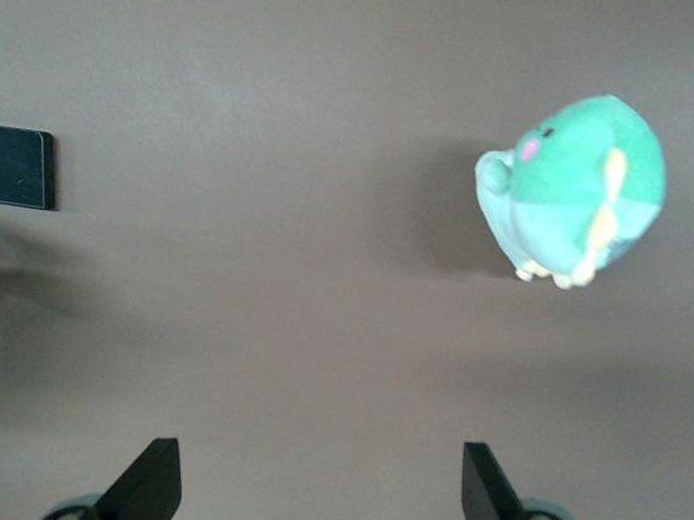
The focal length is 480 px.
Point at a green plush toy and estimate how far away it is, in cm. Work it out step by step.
Location: (569, 198)
Edge pixels: (540, 124), (616, 259)
Apparent span = √((616 − 540)² + (259 − 124)²) = 155 px
Real span ≈ 11.1 cm
Depth = focal length × real span ÷ apparent span = 480 × 11.1 ÷ 155 = 34.4 cm
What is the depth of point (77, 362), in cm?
58.1
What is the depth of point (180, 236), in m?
0.54
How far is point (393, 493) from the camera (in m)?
0.58
